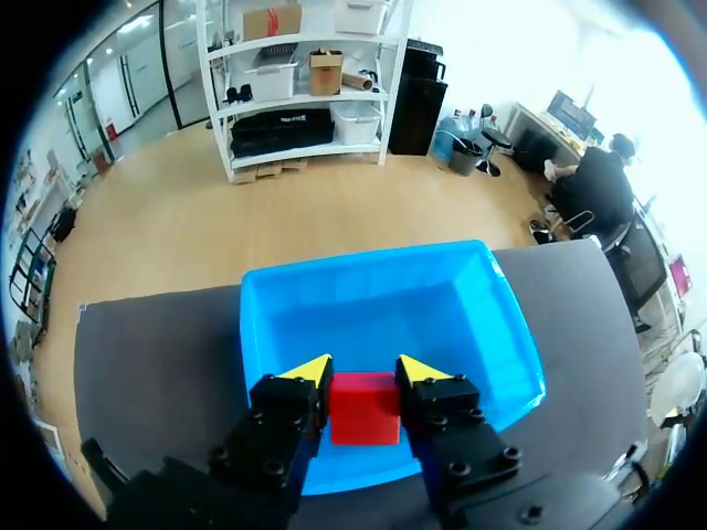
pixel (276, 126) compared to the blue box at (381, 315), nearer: blue box at (381, 315)
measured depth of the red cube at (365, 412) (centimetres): 9
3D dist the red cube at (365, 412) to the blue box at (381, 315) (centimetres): 14
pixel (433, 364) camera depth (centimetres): 21
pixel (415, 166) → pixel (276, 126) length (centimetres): 105
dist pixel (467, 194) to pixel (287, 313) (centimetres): 166
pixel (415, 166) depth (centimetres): 162
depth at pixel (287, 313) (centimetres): 21
